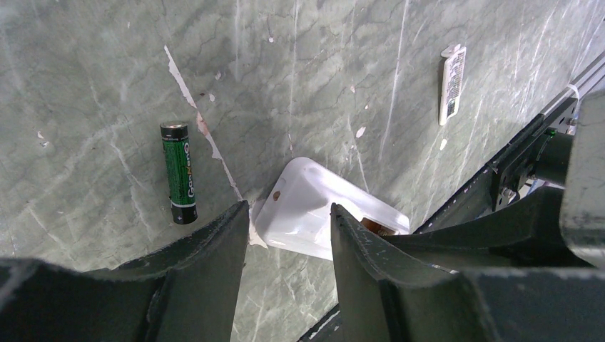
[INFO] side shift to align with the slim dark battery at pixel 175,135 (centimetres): left: 4.1
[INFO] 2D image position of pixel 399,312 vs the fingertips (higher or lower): lower
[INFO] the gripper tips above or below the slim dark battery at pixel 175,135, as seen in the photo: below
